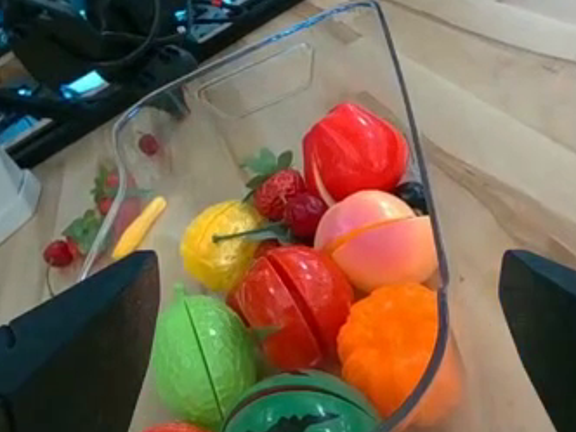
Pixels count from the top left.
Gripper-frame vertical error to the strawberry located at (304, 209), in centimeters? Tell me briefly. Shift 6 cm down.
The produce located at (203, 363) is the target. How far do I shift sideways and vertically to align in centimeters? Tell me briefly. That's 5 cm left and 10 cm down.
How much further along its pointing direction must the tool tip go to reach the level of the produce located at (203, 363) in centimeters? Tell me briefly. 10 cm more.
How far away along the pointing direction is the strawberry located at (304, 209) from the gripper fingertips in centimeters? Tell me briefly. Approx. 17 cm.
